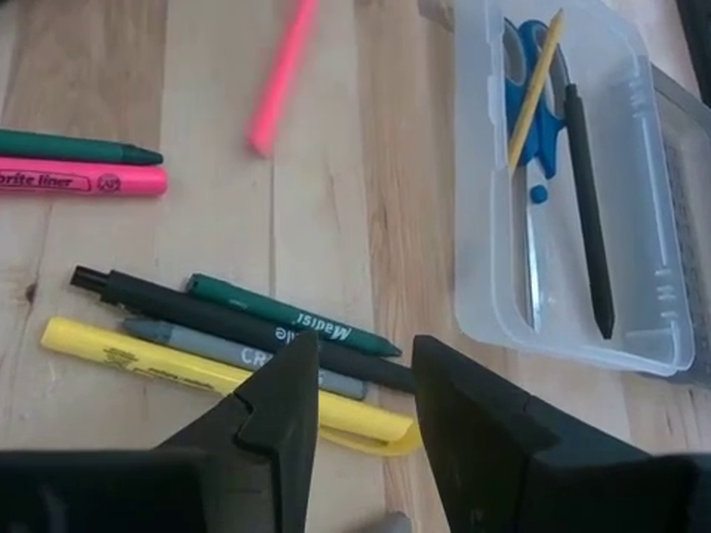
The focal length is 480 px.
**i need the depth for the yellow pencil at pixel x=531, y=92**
The depth is 26.6 centimetres.

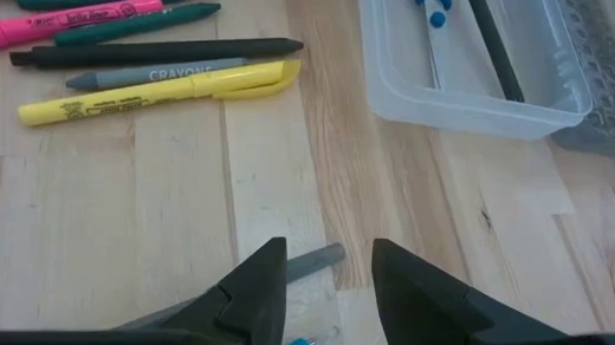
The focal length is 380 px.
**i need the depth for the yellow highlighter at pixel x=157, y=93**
The depth is 18.5 centimetres.

